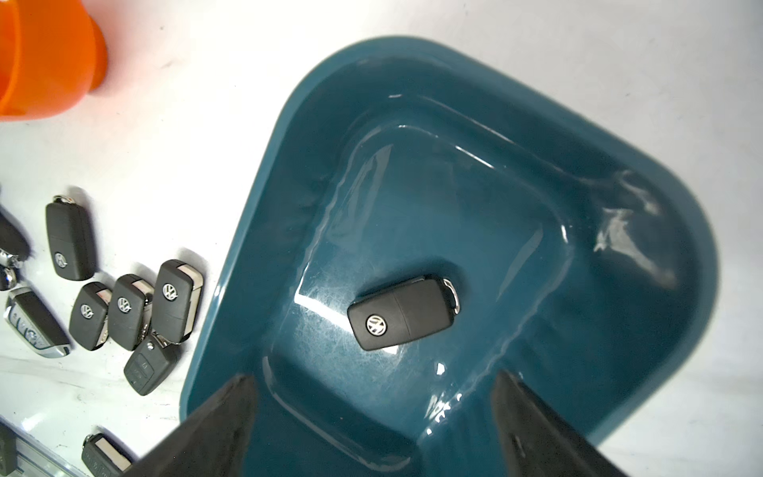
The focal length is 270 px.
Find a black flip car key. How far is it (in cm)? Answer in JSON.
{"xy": [131, 295], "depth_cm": 22.1}
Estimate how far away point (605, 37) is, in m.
0.129
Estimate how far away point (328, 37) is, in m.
0.159
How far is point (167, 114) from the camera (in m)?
0.196
